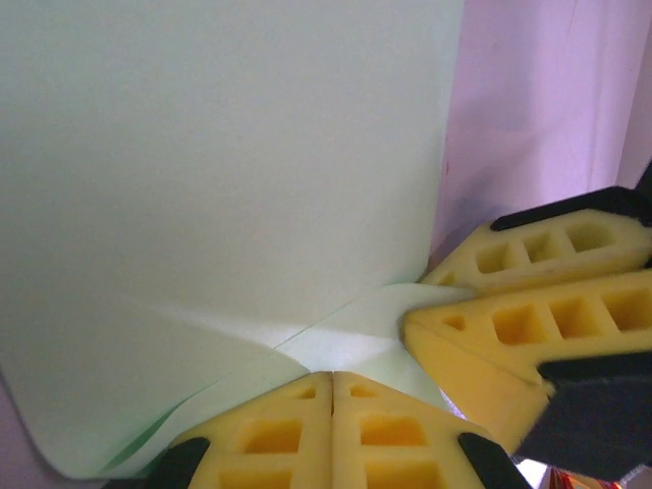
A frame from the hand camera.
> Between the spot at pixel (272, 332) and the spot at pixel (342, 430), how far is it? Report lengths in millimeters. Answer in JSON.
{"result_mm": 23}
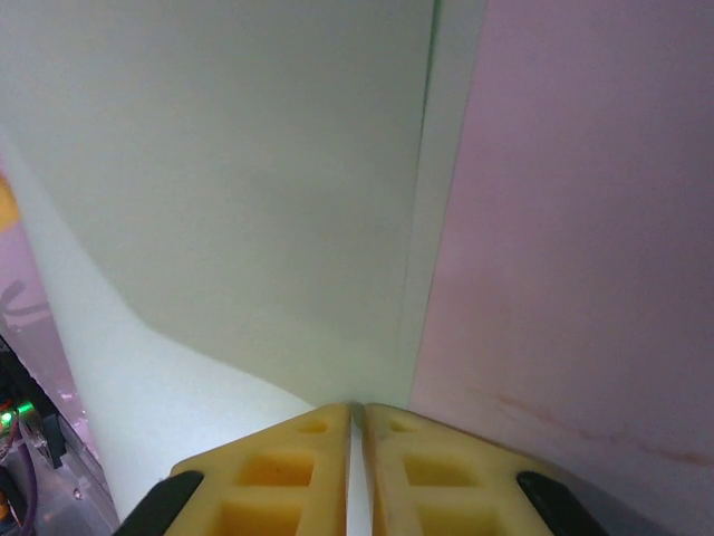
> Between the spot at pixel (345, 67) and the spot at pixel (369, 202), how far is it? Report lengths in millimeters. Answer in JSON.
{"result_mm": 22}
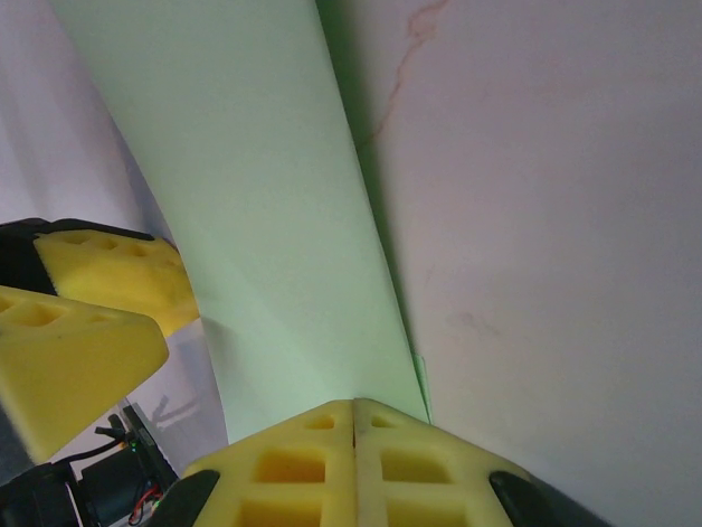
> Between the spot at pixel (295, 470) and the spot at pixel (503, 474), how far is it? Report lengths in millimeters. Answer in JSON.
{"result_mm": 33}
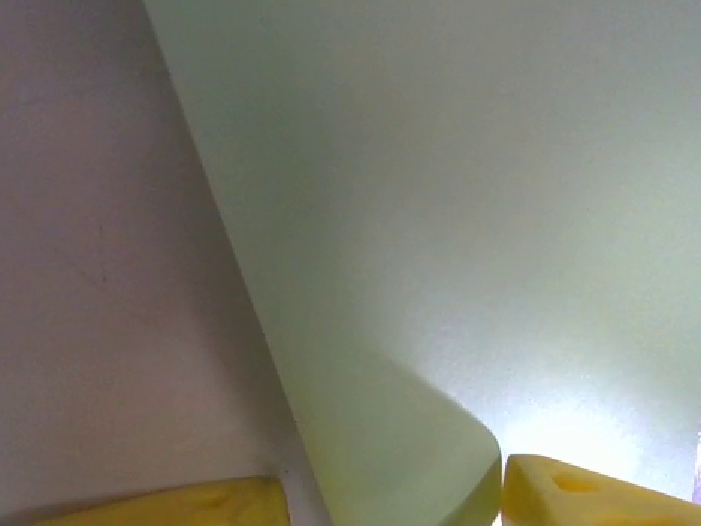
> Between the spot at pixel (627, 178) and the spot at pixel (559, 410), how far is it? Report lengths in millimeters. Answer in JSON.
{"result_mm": 46}
